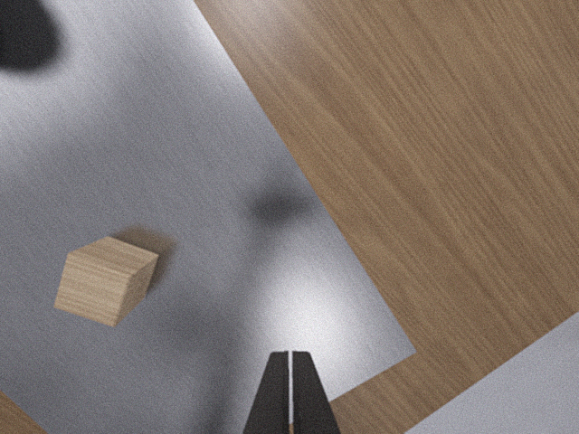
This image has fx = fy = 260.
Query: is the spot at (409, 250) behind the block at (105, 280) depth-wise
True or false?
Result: True
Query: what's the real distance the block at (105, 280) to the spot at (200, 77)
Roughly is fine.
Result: Estimated: 14 cm.
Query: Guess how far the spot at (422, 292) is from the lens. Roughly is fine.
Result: 21 cm.
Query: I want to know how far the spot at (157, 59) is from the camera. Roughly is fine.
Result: Its depth is about 17 cm.
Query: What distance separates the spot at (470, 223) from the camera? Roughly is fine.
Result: Roughly 20 cm from the viewpoint.
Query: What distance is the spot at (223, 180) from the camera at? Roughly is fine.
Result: The spot at (223, 180) sits about 18 cm away.
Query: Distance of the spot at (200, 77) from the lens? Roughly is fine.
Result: The spot at (200, 77) sits about 17 cm away.
